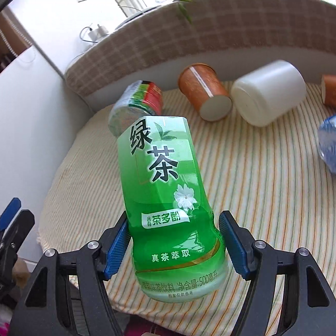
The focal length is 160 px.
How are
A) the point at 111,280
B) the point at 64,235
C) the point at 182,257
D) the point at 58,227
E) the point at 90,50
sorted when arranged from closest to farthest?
the point at 182,257
the point at 111,280
the point at 64,235
the point at 58,227
the point at 90,50

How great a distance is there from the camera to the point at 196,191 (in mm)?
89

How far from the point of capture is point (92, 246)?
0.231 ft

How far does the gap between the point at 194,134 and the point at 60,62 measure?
55.1 cm

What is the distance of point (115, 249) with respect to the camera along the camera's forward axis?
0.076 metres

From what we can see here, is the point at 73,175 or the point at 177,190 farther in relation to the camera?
the point at 73,175

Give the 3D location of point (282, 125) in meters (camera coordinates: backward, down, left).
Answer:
(-0.170, -0.060, -0.154)

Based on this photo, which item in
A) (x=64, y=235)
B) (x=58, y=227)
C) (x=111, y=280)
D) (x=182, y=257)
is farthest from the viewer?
(x=58, y=227)

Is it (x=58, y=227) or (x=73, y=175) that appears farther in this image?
(x=73, y=175)

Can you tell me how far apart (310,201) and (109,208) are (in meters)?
0.263

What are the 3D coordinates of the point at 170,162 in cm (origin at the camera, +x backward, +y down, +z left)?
(-9.2, -0.3, -0.1)

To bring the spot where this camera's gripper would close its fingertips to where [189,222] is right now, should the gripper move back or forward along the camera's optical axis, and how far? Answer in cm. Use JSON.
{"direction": "back", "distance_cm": 4.7}

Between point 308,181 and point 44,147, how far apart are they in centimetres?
61.4

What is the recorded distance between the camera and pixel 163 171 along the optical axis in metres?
0.090

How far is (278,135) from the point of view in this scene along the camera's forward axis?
0.547ft

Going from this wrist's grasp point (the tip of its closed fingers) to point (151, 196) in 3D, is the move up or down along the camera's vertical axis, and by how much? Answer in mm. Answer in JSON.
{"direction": "up", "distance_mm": 24}

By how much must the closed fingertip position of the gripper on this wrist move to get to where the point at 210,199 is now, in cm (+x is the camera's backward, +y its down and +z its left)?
(-4.0, -0.5, -3.8)

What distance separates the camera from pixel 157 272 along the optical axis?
0.234 feet

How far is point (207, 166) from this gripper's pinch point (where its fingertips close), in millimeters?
85

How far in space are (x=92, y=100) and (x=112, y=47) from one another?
242 mm

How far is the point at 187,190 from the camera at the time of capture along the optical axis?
8.8cm

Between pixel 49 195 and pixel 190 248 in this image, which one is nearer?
pixel 190 248

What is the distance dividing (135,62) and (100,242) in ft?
1.284

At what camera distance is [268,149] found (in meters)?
0.165

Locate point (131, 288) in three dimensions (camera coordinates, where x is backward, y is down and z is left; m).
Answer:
(-0.146, 0.142, 0.046)

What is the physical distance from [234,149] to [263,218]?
9.2 cm

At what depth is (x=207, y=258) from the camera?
73 mm
